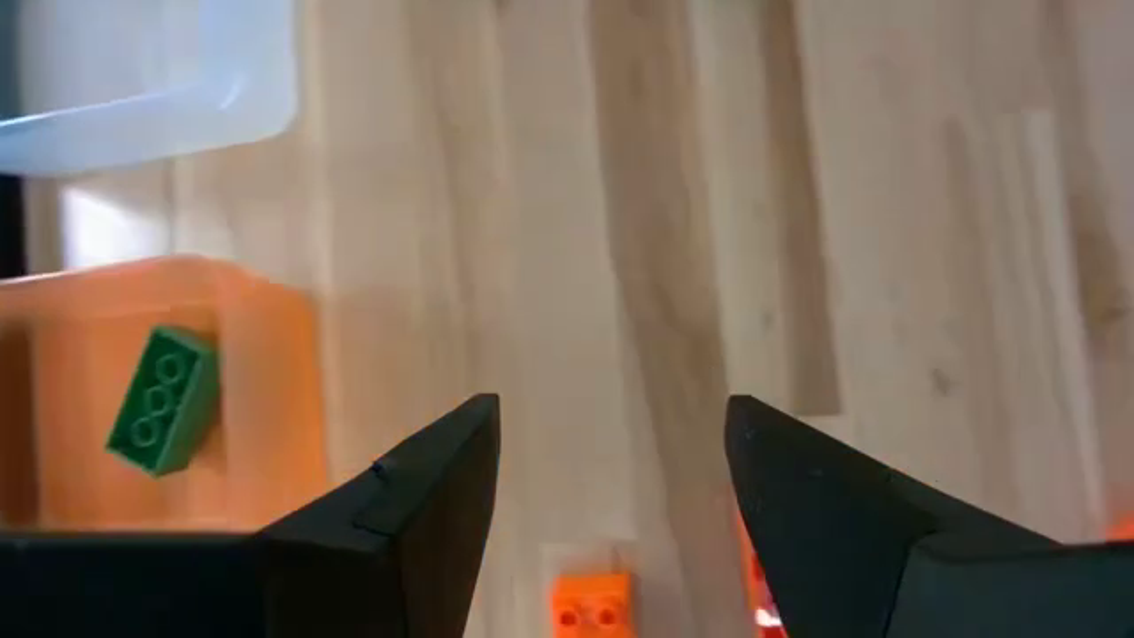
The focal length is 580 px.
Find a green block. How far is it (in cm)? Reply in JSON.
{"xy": [163, 399], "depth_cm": 26.4}
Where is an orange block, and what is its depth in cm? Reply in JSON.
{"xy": [590, 608], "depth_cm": 22.8}
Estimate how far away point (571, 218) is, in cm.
25.2
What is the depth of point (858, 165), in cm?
23.1
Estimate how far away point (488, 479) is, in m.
0.094
